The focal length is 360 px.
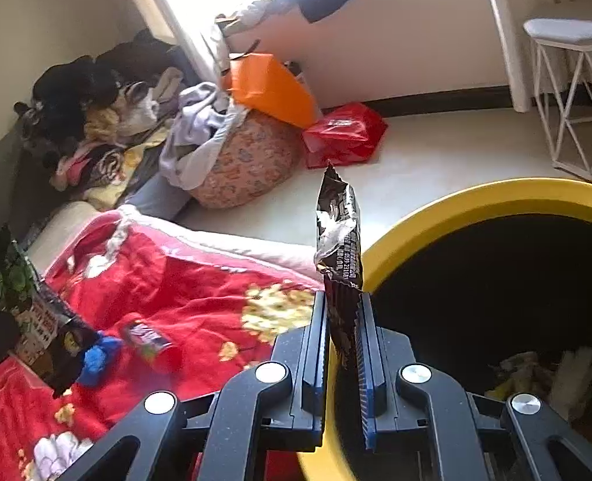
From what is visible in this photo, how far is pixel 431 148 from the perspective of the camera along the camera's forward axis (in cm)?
121.9

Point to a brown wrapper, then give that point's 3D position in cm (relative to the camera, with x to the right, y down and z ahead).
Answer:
(338, 240), at (1.4, 0.0, 11.8)

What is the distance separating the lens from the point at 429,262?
26.4 centimetres

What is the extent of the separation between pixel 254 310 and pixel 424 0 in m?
1.233

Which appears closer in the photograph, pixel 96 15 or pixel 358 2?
pixel 358 2

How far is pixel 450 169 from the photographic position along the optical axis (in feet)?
3.570

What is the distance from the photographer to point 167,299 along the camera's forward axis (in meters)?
0.404

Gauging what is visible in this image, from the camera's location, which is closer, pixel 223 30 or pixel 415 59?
pixel 415 59

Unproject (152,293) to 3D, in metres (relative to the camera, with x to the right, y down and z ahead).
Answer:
(-0.181, 0.067, 0.421)

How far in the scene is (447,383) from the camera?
2.90 inches

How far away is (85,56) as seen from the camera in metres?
1.431

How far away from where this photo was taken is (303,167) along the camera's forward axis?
1.569 m

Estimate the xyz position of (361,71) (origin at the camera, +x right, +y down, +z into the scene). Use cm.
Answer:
(27.0, -72.6, 139.9)

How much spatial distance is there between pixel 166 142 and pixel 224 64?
0.555 meters

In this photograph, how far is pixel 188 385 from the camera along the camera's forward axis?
278 millimetres

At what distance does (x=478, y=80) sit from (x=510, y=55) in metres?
0.388

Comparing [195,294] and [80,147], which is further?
[80,147]

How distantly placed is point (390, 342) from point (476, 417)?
0.034 m
